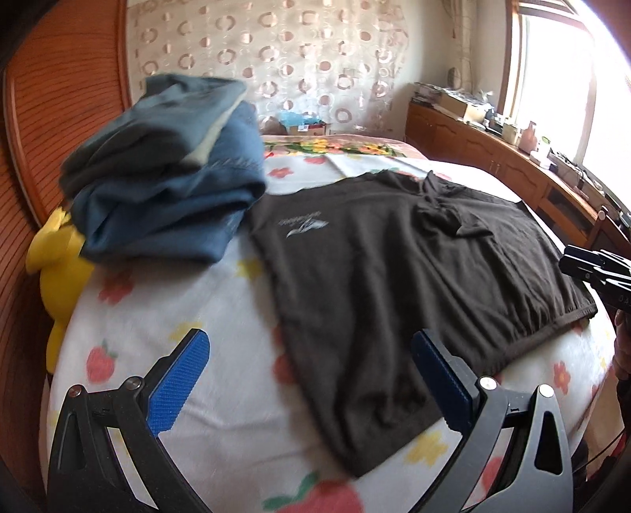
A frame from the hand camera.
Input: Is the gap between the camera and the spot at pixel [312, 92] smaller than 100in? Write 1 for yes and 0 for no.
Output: 1
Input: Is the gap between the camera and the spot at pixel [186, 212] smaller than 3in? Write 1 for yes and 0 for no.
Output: 0
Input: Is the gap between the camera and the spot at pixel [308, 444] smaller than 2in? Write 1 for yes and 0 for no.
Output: 0
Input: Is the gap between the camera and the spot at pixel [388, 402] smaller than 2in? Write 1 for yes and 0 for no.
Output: 0
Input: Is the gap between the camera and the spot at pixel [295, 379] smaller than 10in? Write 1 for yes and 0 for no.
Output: 1
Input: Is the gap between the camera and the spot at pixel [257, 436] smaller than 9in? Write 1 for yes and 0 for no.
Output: 1
